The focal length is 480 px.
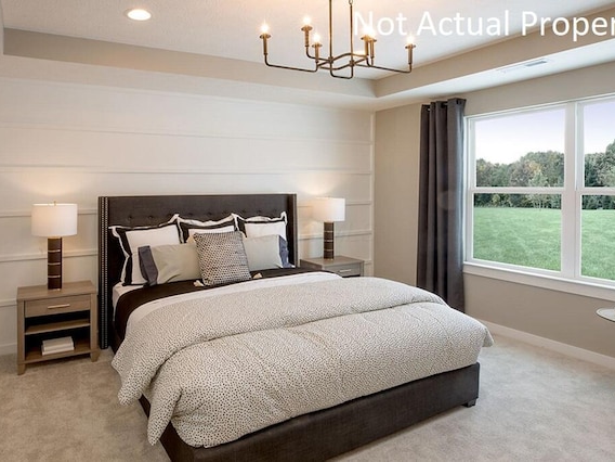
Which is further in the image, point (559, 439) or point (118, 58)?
point (118, 58)

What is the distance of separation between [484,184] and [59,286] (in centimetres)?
399

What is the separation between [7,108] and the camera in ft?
12.6

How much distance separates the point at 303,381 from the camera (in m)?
2.27

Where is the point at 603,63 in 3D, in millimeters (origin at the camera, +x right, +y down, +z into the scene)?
(2259, -1276, 3662)

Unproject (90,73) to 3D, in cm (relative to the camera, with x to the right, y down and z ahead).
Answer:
(-168, -122, 372)

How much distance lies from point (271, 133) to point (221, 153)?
0.61 m

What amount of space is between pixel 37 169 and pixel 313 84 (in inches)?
98.5

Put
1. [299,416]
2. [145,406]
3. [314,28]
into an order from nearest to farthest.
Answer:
[299,416] < [145,406] < [314,28]

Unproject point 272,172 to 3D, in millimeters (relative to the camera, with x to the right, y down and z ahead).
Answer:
(-375, -618, 5117)

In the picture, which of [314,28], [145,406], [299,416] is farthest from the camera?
[314,28]

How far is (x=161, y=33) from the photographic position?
3385mm

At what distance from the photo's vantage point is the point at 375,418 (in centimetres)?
254

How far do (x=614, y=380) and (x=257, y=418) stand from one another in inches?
109

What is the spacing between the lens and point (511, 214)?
15.0 ft

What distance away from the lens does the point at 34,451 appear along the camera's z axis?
251 centimetres

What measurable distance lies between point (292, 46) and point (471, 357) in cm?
258

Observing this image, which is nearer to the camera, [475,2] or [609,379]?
[475,2]

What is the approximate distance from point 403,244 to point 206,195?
2299 millimetres

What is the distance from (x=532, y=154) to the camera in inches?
173

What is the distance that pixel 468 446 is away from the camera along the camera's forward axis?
2561mm

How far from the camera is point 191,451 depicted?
206 cm

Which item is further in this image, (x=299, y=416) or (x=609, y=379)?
(x=609, y=379)
